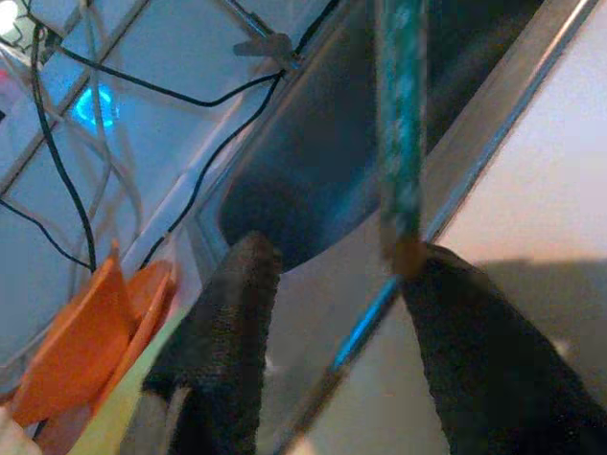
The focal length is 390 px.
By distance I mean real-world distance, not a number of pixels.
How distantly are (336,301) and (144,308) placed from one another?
0.30 meters

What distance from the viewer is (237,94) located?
1.741ft

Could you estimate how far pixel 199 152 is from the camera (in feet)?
1.78

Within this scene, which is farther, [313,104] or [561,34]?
[313,104]

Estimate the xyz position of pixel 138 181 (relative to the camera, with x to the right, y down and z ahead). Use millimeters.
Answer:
(-220, -61, 514)

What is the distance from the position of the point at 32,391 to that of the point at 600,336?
35.8 cm

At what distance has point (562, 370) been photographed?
63 millimetres

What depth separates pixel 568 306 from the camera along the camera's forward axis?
0.08 m

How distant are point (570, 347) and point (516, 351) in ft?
0.06

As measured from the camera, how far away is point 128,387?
10.17 inches

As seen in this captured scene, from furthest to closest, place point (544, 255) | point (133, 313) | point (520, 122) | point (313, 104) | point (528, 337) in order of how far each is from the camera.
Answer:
point (313, 104) > point (133, 313) > point (520, 122) > point (544, 255) > point (528, 337)

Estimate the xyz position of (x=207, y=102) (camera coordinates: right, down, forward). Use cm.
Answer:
(-13.0, -16.7, 51.9)

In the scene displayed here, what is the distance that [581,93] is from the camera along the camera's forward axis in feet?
0.37

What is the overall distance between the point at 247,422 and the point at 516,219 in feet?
0.28

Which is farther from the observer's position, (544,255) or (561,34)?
(561,34)

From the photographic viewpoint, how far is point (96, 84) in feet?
1.56

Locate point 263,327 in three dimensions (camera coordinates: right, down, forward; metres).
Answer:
(-0.009, 0.022, 0.086)

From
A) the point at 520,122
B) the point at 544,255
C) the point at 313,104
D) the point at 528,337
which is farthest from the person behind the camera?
the point at 313,104

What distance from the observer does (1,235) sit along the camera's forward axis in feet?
1.57

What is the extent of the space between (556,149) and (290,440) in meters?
0.12

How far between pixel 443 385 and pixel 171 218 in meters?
0.52

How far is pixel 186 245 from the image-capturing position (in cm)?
44.8
